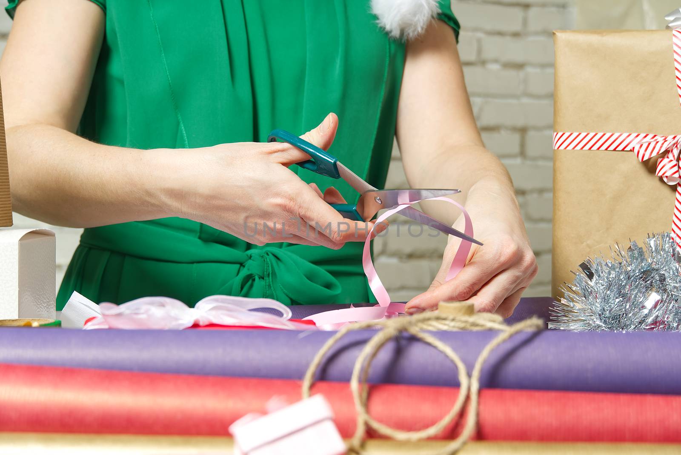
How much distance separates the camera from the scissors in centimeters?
77 cm

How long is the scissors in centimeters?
20 cm

